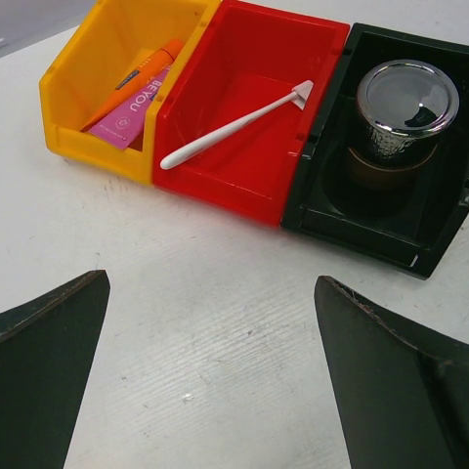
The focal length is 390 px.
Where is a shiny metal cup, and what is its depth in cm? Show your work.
Position in the image: (407, 100)
Endpoints: (401, 166), (411, 61)
Size in the image = sqrt((411 - 401)**2 + (166 - 61)**2) = 105 px
True size ~ 7.0 cm
Distance = focal length * true size / size in the image = 390 * 7.0 / 105 = 26.0 cm
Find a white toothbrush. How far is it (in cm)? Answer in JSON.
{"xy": [212, 137], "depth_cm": 33.5}
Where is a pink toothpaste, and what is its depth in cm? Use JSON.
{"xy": [121, 126], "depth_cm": 35.5}
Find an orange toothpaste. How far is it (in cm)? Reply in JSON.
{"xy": [164, 56], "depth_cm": 39.2}
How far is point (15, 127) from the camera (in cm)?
42.6
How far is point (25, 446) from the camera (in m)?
0.091
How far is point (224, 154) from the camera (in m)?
0.376
